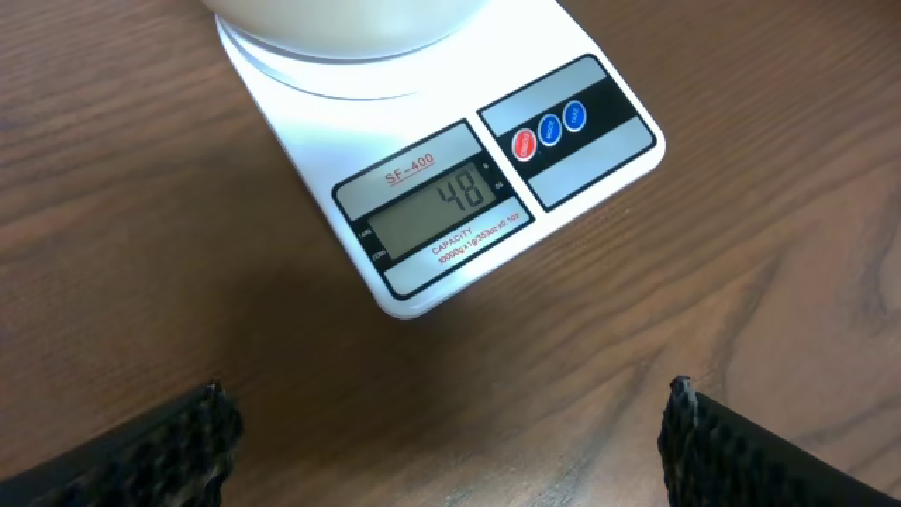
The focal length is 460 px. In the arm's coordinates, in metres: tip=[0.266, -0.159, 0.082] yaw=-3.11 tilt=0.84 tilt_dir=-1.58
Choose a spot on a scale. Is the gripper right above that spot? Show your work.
Scale: pixel (410, 211)
Going straight down, the gripper lands at: (439, 426)
Offset right in the picture: about -0.014 m
Offset up in the picture: about 0.081 m
Picture right, in the arm's axes = (cos(yaw), sin(yaw)) = (cos(-3.11), sin(-3.11)) = (-1.000, -0.032)
Picture up, in the arm's axes = (-sin(yaw), cos(yaw)) = (0.032, -1.000)
Move = offset right * picture right + offset up * picture up = -0.014 * (-1.000, -0.032) + 0.081 * (0.032, -1.000) = (0.017, -0.081) m
New position = tip + move = (0.266, -0.159) + (0.017, -0.081) = (0.283, -0.240) m
Distance to move = sqrt(0.017^2 + (-0.081)^2) = 0.083 m
Lined up (within 0.02 m)? 0.083 >= 0.02, so no
